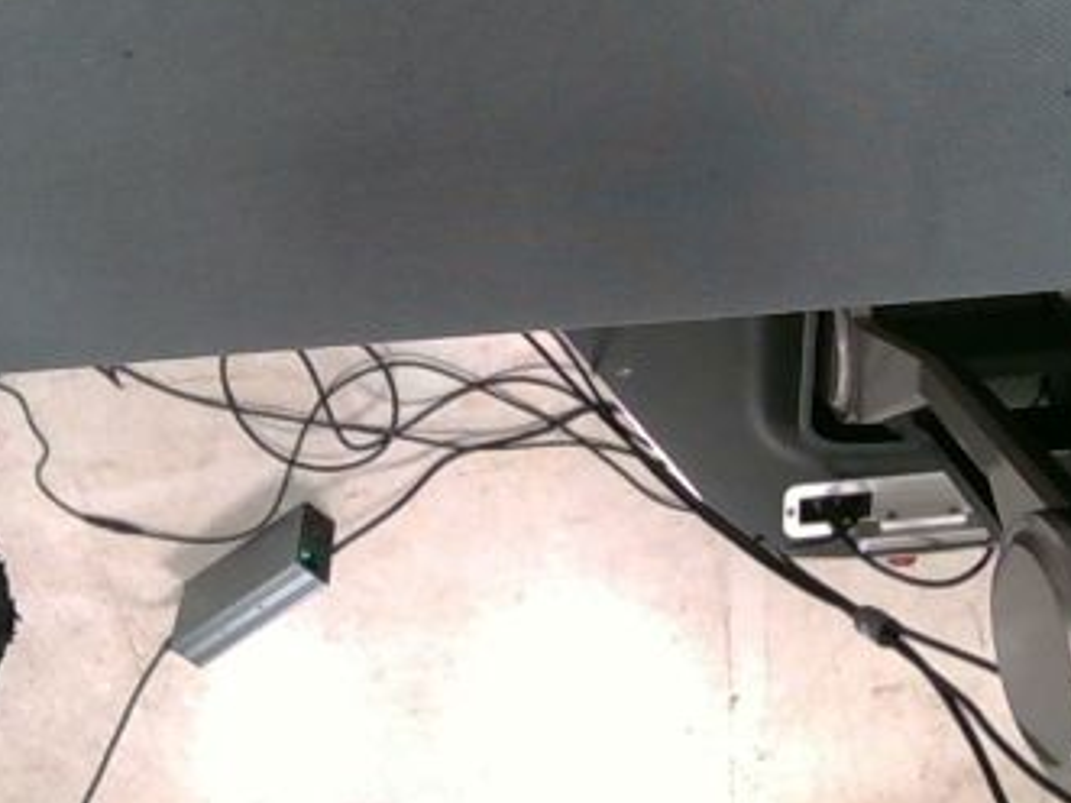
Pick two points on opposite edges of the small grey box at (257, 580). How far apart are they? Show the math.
True size ≈ 22.9 cm
Edge pixels: (173, 637), (332, 531)
Size in the image = √((332 - 173)² + (637 - 531)²) = 191 px
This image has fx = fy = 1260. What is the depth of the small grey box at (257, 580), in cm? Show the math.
Depth = focal length · true size / size in the image = 1260 · 22.9 / 191 = 151.1 cm
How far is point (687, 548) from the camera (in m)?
1.475
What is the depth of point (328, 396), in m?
1.343
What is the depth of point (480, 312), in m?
0.236
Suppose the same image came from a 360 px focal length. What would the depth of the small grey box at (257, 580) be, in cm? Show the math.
Depth = focal length · true size / size in the image = 360 · 22.9 / 191 = 43.2 cm
